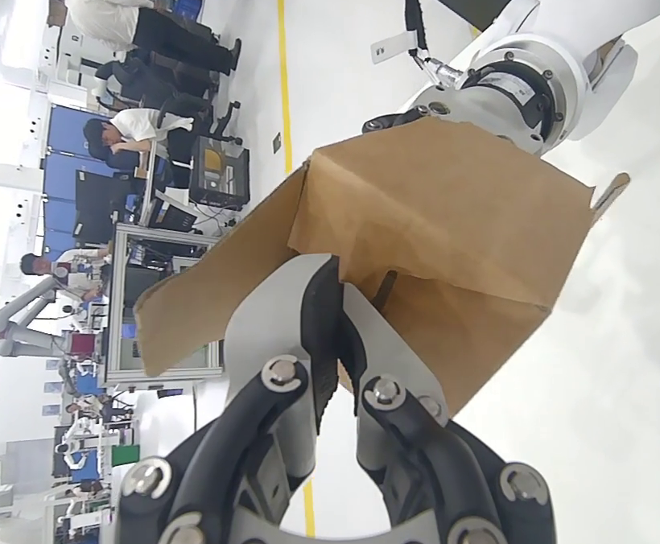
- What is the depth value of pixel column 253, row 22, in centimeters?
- 345 cm
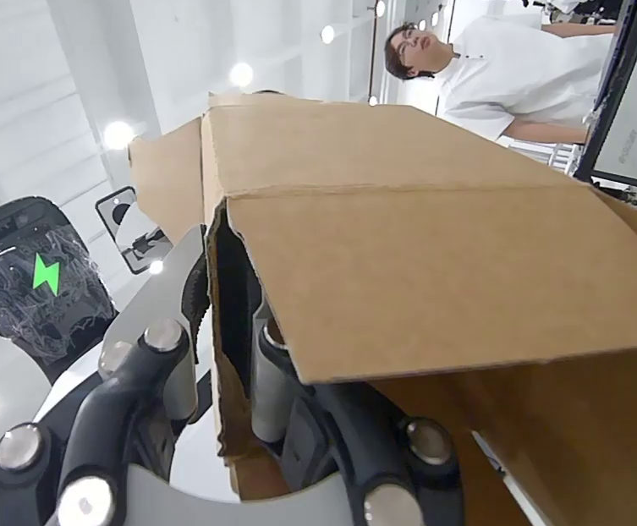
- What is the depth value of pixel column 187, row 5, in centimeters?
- 424 cm
